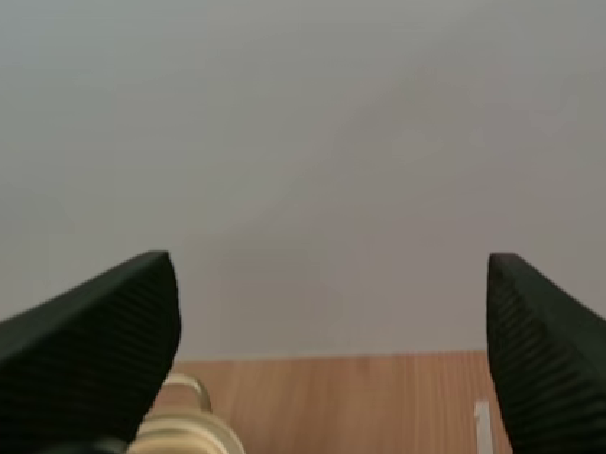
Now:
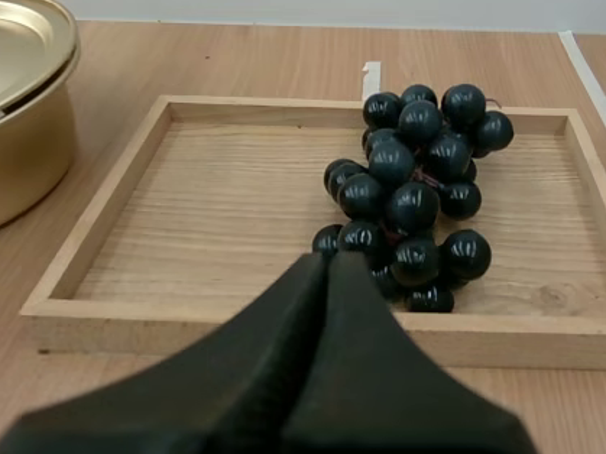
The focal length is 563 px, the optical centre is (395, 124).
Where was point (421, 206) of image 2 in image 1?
out of view
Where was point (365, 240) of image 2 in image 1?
out of view
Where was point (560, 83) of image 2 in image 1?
out of view
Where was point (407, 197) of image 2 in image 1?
out of view
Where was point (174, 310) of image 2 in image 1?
out of view
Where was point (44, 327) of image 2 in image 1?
out of view
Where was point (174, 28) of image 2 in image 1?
[305, 363]
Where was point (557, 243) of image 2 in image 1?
out of view
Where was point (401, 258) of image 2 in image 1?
out of view
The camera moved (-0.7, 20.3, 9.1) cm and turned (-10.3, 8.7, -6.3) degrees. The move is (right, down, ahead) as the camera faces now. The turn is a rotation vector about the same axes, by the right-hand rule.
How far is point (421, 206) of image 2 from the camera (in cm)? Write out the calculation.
Match in image 1: out of view, so can't triangulate
Depth ≈ 23.1 cm
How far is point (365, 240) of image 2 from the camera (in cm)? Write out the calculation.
Match in image 1: out of view, so can't triangulate
Depth ≈ 22.9 cm
